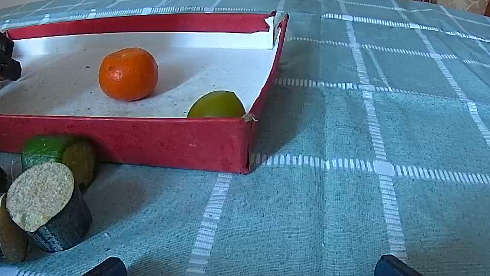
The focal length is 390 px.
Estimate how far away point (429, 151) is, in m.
0.229
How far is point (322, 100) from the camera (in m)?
0.281
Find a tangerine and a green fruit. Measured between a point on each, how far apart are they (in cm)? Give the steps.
Tangerine: pixel (127, 73), depth ~ 26.2 cm
Green fruit: pixel (216, 104), depth ~ 20.9 cm
Difference across the image ~ 7.7 cm
Depth difference = 26.2 - 20.9 = 5.3 cm
Straight-line distance = sqrt(difference across the image**2 + depth difference**2) = sqrt(7.7**2 + 5.3**2) = 9.3 cm
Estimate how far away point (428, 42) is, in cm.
40.3
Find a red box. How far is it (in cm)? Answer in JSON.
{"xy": [199, 50], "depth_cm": 34.9}
